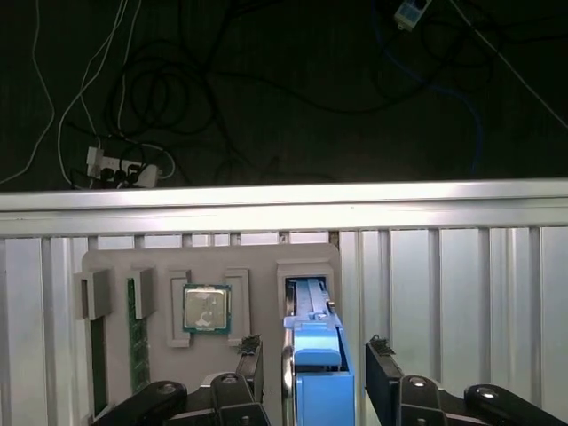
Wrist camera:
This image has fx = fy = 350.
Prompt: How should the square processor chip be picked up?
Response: Hold it gently by its edges and avoid touching the contacts underneath.

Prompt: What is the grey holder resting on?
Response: A ribbed metal surface

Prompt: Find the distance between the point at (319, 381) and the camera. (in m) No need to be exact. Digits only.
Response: 0.12

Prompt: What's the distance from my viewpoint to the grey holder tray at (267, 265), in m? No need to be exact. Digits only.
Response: 0.28

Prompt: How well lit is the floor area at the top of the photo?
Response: Very dark and dim

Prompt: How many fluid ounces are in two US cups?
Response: Two US cups hold 16 US fluid ounces.

